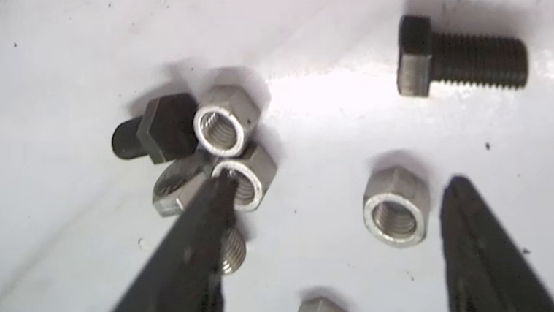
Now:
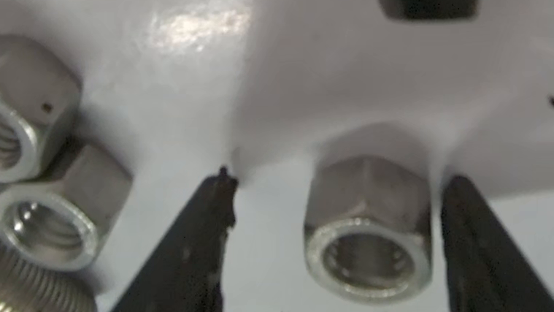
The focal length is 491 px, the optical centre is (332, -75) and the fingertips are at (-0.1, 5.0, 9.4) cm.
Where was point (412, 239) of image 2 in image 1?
[416, 209]
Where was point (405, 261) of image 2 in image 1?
[413, 222]
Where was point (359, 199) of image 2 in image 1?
[391, 184]
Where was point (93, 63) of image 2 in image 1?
[267, 104]
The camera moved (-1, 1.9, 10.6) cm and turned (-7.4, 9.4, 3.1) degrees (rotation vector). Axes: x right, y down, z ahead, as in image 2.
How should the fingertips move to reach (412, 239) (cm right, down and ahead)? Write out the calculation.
Match in image 1: (416, 209)
Lens distortion: small, but non-square pixels can throw off triangulation
Depth ≈ 8.7 cm
Right of the camera ≈ 1.4 cm
Down from the camera ≈ 5.2 cm
From the fingertips = (right, down, depth) - fingertips = (1.4, 5.2, 8.7) - (-0.1, 5.0, 9.4) = (1.5, 0.2, -0.7) cm
Between the fingers? yes
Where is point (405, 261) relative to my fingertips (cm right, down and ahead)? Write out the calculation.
Match in image 1: (413, 222)
Lens distortion: small, but non-square pixels can throw off triangulation
Depth ≈ 9.4 cm
Right of the camera ≈ 1.4 cm
Down from the camera ≈ 6.0 cm
From the fingertips = (right, down, depth) - fingertips = (1.4, 6.0, 9.4) - (-0.1, 5.0, 9.4) = (1.5, 1.0, 0.0) cm
Between the fingers? yes
